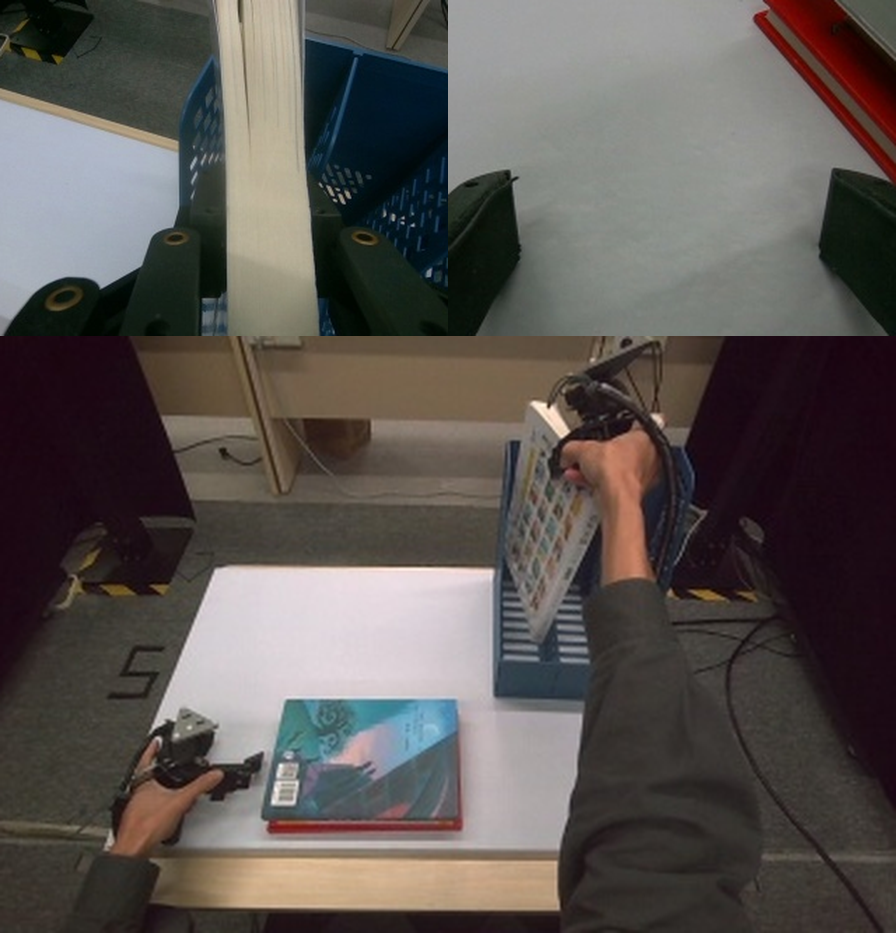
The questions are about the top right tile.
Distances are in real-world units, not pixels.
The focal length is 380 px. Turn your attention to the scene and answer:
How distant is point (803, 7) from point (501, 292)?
5.06 inches

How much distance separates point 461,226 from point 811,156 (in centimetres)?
9.6

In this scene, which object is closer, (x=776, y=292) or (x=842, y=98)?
(x=776, y=292)

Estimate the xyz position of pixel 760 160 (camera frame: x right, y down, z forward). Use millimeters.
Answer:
(26, -2, 115)

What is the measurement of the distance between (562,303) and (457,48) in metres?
0.096

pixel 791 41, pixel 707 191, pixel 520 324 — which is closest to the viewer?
pixel 520 324

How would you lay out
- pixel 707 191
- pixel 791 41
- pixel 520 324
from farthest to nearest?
1. pixel 791 41
2. pixel 707 191
3. pixel 520 324

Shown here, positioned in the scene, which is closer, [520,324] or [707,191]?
[520,324]

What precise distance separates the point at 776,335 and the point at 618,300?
0.127 feet

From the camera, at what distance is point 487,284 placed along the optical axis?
7.1 centimetres

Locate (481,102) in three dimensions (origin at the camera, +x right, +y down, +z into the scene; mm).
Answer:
(-61, -21, 116)

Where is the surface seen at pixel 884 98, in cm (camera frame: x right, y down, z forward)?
(6.2, -2.0, 11.5)

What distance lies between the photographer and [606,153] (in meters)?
0.112

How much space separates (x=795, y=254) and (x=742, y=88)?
0.183ft

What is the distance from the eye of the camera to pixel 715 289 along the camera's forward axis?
0.319 feet

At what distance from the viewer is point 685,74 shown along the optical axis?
0.128m

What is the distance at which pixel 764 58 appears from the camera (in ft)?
0.440

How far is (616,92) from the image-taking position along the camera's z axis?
0.123m

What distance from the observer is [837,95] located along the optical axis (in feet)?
0.402

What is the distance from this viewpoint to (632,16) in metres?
0.140

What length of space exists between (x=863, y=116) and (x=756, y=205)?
42 millimetres

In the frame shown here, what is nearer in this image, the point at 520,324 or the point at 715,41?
the point at 520,324

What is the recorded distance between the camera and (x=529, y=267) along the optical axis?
0.095 m
